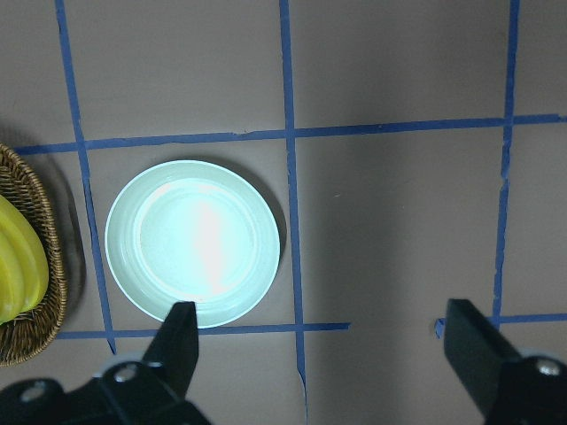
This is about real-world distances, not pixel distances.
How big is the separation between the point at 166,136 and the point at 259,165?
10.7 centimetres

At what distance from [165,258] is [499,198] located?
0.390 m

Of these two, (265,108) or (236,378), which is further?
(236,378)

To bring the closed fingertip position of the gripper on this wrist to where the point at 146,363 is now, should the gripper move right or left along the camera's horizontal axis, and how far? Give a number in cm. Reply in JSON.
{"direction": "left", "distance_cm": 4.9}

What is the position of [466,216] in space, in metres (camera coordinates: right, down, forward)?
(0.201, 0.006, 0.474)

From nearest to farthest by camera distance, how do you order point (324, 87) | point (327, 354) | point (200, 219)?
1. point (324, 87)
2. point (200, 219)
3. point (327, 354)

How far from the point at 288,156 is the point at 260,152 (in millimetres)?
31

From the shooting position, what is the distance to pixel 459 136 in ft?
1.490

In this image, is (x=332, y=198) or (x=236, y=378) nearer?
(x=332, y=198)

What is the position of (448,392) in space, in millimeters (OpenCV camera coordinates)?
(201, 231, 526)

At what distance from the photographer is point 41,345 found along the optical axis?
485 millimetres

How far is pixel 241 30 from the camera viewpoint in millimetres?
436

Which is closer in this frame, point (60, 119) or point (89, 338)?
point (60, 119)

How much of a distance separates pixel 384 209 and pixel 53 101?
1.272ft

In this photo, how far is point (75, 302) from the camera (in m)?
0.510

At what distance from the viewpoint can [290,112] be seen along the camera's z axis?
1.485 feet

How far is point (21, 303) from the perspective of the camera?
0.454m

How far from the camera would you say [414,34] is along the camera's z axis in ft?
1.417

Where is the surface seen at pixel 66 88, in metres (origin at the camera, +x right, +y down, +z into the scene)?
(-0.246, -0.135, 0.453)

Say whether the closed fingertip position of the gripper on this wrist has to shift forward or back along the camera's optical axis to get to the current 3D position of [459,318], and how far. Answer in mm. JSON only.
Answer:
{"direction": "back", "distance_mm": 26}

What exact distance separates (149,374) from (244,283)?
389mm

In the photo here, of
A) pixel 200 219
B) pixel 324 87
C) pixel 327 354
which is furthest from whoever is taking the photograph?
pixel 327 354

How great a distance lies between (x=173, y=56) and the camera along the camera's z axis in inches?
17.45

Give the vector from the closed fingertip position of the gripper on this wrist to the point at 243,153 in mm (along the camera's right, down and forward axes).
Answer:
(-64, -103, 305)

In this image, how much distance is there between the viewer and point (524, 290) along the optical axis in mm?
493

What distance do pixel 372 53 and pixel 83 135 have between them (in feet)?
1.081

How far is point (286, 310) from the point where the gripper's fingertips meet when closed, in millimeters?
356
